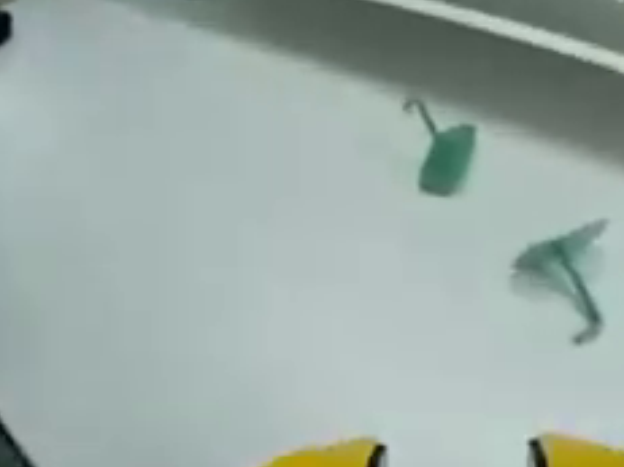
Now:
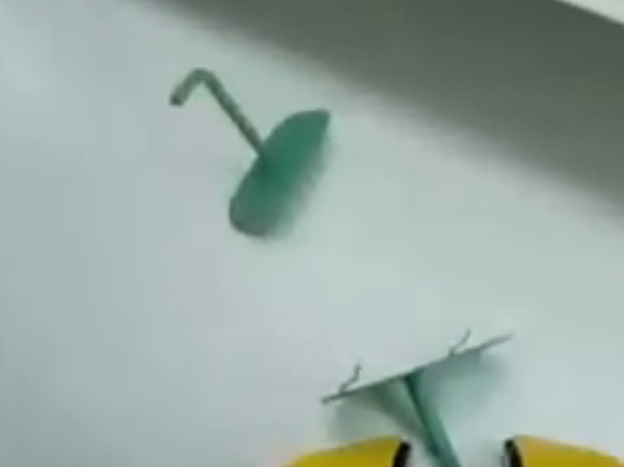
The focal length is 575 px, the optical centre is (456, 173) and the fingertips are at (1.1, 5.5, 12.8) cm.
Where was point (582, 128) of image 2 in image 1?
out of view
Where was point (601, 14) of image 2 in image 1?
out of view
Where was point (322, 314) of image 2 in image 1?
[494, 231]
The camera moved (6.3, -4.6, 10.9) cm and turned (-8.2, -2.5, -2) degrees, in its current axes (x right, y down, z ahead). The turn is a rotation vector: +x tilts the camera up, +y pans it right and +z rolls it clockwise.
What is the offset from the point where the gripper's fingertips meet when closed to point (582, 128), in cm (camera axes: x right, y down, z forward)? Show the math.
Same point in image 1: out of view, so can't triangulate
Depth ≈ 18.3 cm
Right of the camera = (x - centre x) · depth / focal length = (582 - 456) · 18.3 / 575 = 4.0 cm
Down from the camera = (y - centre y) · depth / focal length = (128 - 173) · 18.3 / 575 = -1.4 cm
From the fingertips = (right, down, depth) - fingertips = (4.0, -1.4, 18.3) - (1.1, 5.5, 12.8) = (2.9, -6.9, 5.5) cm
If I closed now, would that point be between the fingertips? no
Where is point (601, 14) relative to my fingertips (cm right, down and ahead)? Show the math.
Same point in image 1: out of view, so can't triangulate
Depth ≈ 21.9 cm
Right of the camera ≈ 5.8 cm
Down from the camera ≈ -6.4 cm
From the fingertips = (right, down, depth) - fingertips = (5.8, -6.4, 21.9) - (1.1, 5.5, 12.8) = (4.7, -11.9, 9.1) cm
If I closed now, would that point be between the fingertips? no
